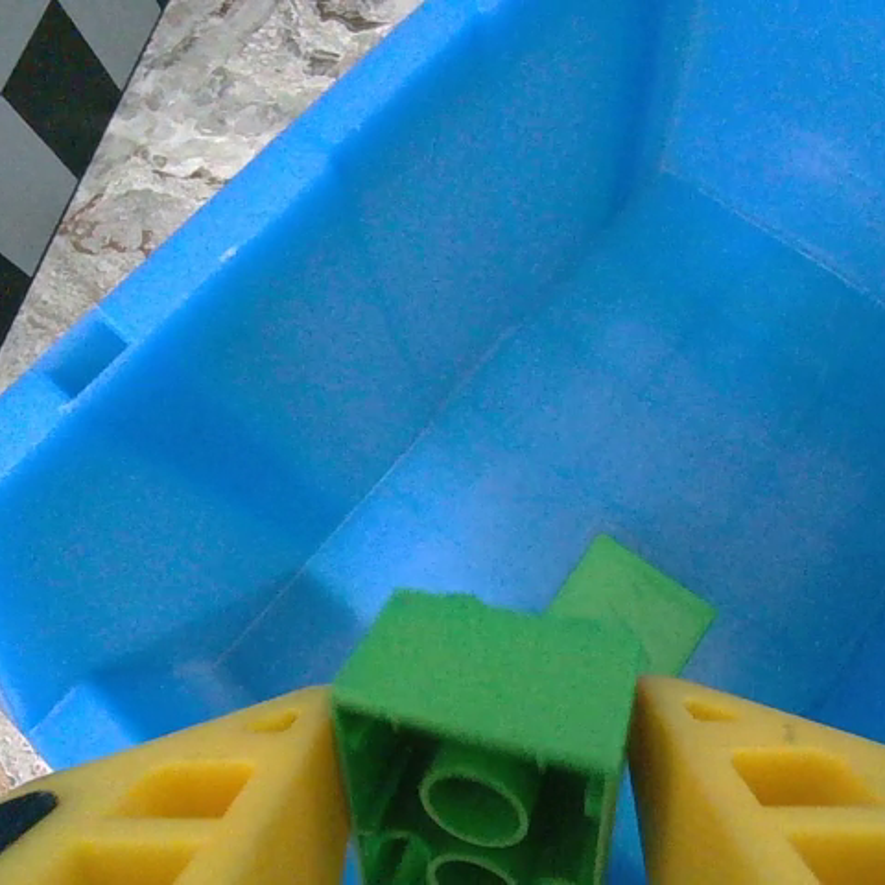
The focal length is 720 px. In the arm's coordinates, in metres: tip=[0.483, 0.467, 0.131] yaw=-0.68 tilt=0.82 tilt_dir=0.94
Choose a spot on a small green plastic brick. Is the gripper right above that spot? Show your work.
Small green plastic brick: pixel (483, 692)
Spot straight below the gripper: (493, 716)
Gap right in the image ≈ 0.000 m
Gap up in the image ≈ 0.001 m
Image right, in the arm's axes = (cos(yaw), sin(yaw)) = (cos(-0.68), sin(-0.68)) = (0.778, -0.629)
Image up, in the arm's axes = (-sin(yaw), cos(yaw)) = (0.629, 0.778)
Move = gap right · image right + gap up · image up = 0.000 · (0.778, -0.629) + 0.001 · (0.629, 0.778) = (0.001, 0.001) m
New position = tip + move = (0.483, 0.467) + (0.001, 0.001) = (0.484, 0.468) m
Distance to move = √(0.001² + 0.001²) = 0.001 m
Lined up (within 0.02 m)? 0.001 < 0.02, so yes
